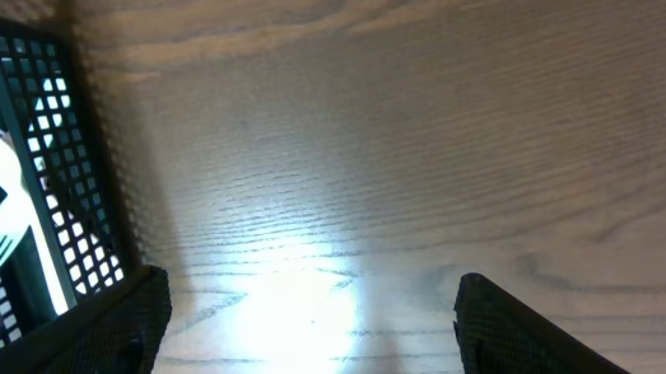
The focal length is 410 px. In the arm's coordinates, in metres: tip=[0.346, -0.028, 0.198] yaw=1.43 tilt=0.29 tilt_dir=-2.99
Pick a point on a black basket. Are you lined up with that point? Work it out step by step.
Black basket: pixel (17, 78)
Spot straight below the gripper: (335, 154)
Offset right in the image ≈ -0.191 m
Offset up in the image ≈ 0.053 m
Image right, in the arm's axes = (cos(yaw), sin(yaw)) = (cos(1.43), sin(1.43)) = (0.140, 0.990)
Image up, in the arm's axes = (-sin(yaw), cos(yaw)) = (-0.990, 0.140)
Move = offset right × image right + offset up × image up = -0.191 × (0.140, 0.990) + 0.053 × (-0.990, 0.140) = (-0.079, -0.182) m
Target = tip + move = (0.346, -0.028) + (-0.079, -0.182) = (0.267, -0.210) m
Distance to move = √((-0.079)² + (-0.182)²) = 0.198 m
Lined up (within 0.02 m)? 0.198 ≥ 0.02, so no
